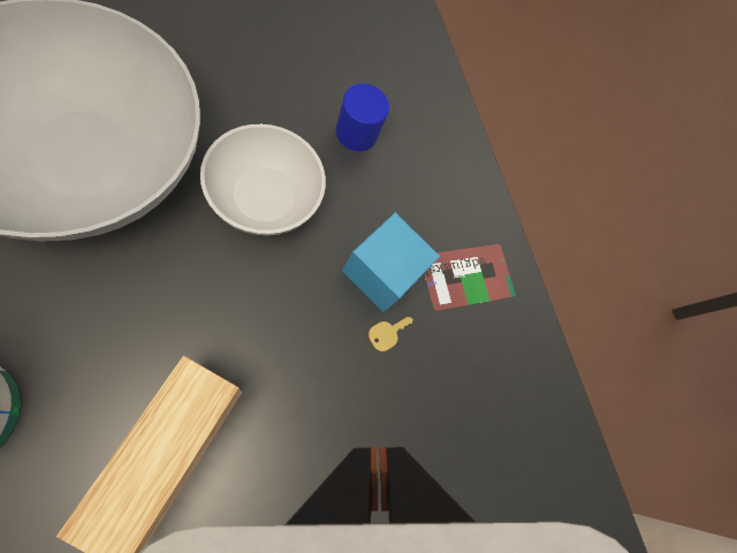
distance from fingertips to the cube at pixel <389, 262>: 228mm
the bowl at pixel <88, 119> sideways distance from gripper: Left by 246mm
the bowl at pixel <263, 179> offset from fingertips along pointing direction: 263mm
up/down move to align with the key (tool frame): Up by 9mm
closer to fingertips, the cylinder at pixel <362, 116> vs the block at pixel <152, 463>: The block
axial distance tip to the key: 248mm
